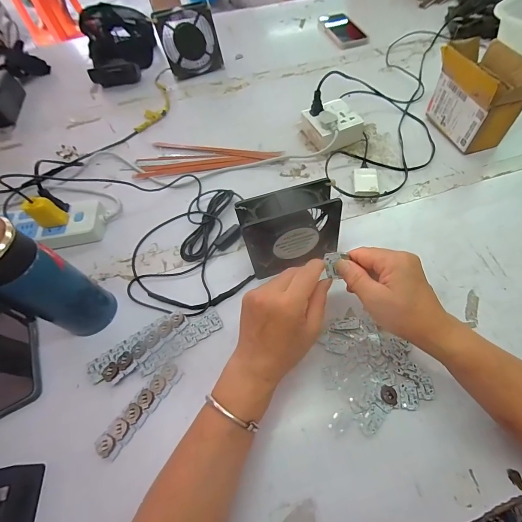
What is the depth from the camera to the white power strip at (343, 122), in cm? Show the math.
Edge pixels: (305, 136), (361, 117)
Real size parallel to the image plane ≈ 11.0 cm
Size in the image = √((361 − 305)² + (136 − 117)²) = 59 px
Focal length ≈ 300 px
Distance = focal length × real size ÷ size in the image = 300 × 11.0 ÷ 59 = 55.9 cm
